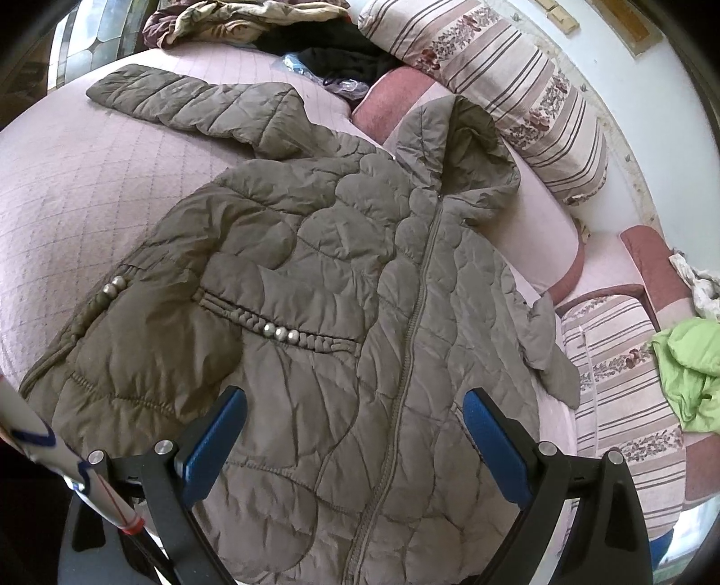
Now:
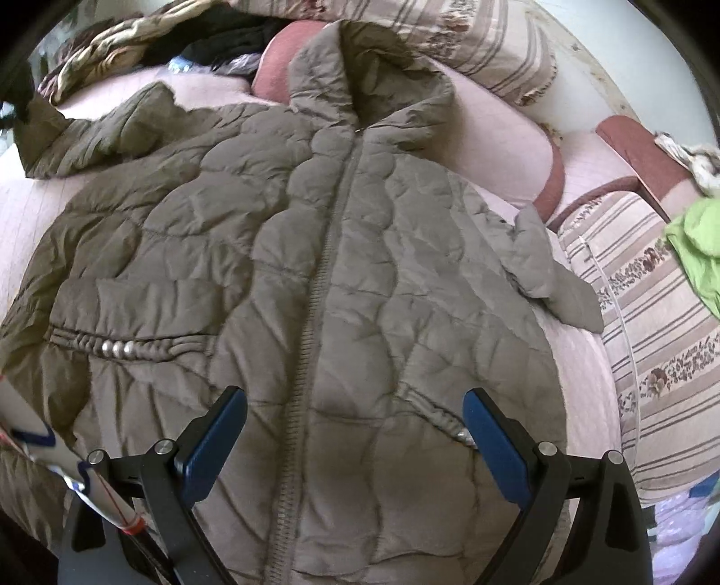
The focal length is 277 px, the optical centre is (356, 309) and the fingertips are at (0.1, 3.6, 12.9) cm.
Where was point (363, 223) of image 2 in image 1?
[439, 284]
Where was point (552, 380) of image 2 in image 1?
[534, 430]
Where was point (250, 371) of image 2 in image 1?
[380, 373]
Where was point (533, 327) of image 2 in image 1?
[529, 389]
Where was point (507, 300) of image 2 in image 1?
[515, 365]
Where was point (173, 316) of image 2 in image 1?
[334, 321]
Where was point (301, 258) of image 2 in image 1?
[407, 303]
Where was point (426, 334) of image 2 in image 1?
[469, 375]
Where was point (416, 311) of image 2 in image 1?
[466, 358]
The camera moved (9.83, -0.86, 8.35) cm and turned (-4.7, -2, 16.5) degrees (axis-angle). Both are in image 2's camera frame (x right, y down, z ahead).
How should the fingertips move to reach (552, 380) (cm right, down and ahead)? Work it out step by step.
Match in image 1: (534, 430)
Lens distortion: too large to triangulate
Depth by eye: about 22.0 cm
Right of the camera: about 19.7 cm
Down from the camera: about 7.1 cm
Offset = (right, down, depth) - fingertips = (19.7, 7.1, 22.0) - (0.1, 3.6, 12.9) = (19.6, 3.5, 9.1) cm
Is that point where the fingertips would close? no
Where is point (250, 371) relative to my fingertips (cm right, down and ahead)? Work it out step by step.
Match in image 1: (380, 373)
Lens distortion: small
Corrected for the turn = (380, 373) rotated by (4.7, 2, -16.5) degrees = (403, 339)
Parallax in x = 403 - 250 = 153 px
Pixels from centre = 403 - 356 = 47 px
Depth = (focal length * move right - pixels from centre * move ahead) / parallax = (277 * 9.83 - 47 * 8.35) / 153 = (2722.91 - 392.45) / 153 = 2330.46 / 153 = 15.2 cm
Right of the camera: about -6.3 cm
Down from the camera: about 3.7 cm
Offset = (right, down, depth) - fingertips = (-6.3, 3.7, 15.2) - (0.1, 3.6, 12.9) = (-6.4, 0.1, 2.3) cm
Is that point where the fingertips would close? no
